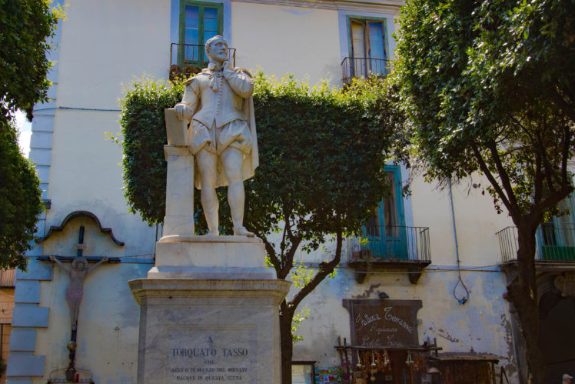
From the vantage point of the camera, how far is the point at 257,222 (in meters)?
11.7

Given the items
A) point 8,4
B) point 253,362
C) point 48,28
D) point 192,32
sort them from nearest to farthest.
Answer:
point 253,362
point 8,4
point 48,28
point 192,32

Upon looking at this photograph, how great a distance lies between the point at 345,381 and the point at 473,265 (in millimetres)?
4768

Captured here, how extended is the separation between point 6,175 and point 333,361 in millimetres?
8697

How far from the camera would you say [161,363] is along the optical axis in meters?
5.39

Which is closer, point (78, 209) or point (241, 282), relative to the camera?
point (241, 282)

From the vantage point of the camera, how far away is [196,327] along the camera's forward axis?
5.54 meters

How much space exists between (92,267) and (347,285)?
20.7 ft

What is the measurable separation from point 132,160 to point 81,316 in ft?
16.5

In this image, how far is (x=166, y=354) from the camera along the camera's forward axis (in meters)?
5.41

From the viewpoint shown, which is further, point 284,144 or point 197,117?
point 284,144

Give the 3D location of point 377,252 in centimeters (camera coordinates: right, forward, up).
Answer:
(230, 1629, -156)

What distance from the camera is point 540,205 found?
10.1m

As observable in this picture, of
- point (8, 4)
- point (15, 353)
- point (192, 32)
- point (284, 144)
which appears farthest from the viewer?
point (192, 32)

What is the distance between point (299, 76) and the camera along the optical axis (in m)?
17.4

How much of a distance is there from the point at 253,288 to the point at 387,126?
702cm

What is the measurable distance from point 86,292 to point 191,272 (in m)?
10.1

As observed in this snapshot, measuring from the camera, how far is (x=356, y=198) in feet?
38.0

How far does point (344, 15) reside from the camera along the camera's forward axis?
1839cm

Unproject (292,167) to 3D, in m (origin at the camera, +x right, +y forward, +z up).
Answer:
(0.09, 11.33, 0.44)

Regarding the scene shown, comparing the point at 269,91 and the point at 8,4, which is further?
the point at 269,91

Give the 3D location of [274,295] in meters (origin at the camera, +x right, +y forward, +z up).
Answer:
(-0.12, 5.68, -0.94)

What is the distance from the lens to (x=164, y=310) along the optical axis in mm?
5562
